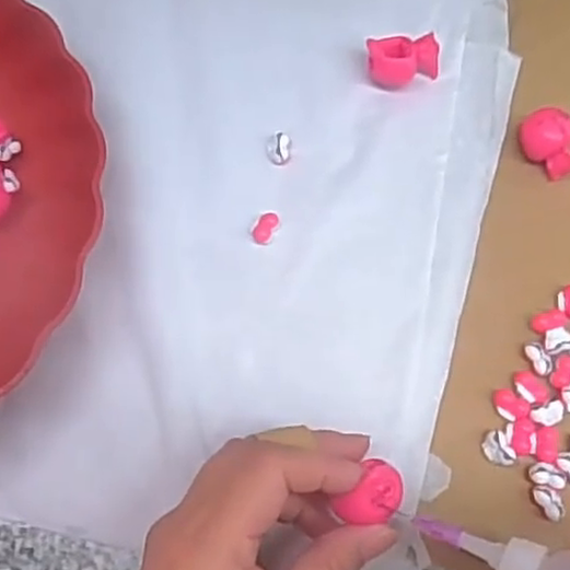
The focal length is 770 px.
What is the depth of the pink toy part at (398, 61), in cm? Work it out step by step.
Edges: (367, 61), (439, 61)
Real size ≈ 3.3 cm
Size in the image = 439 − 367 = 72 px
Depth = focal length × real size / size in the image = 770 × 3.3 / 72 = 35.3 cm
